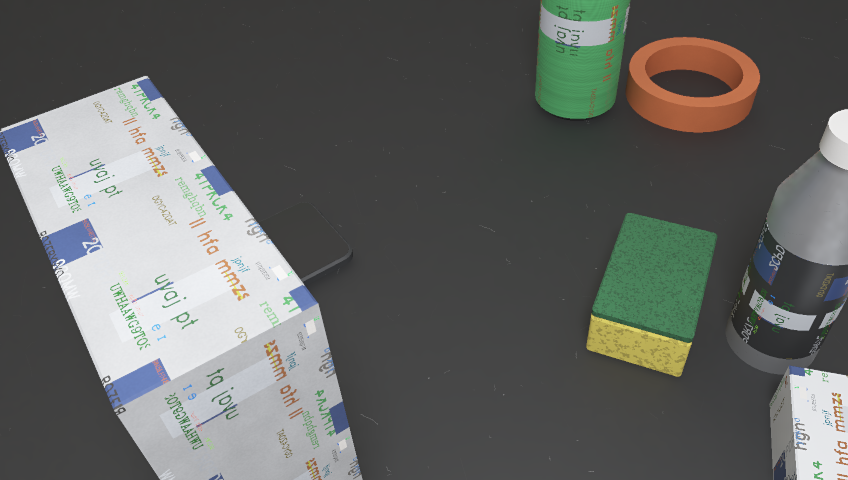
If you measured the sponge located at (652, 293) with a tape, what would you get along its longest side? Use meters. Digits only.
0.092

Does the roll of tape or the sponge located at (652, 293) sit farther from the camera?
roll of tape

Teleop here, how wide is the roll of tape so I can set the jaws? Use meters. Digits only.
0.096

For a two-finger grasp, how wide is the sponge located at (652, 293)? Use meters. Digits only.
0.055

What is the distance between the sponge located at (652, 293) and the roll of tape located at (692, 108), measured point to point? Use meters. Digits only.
0.210

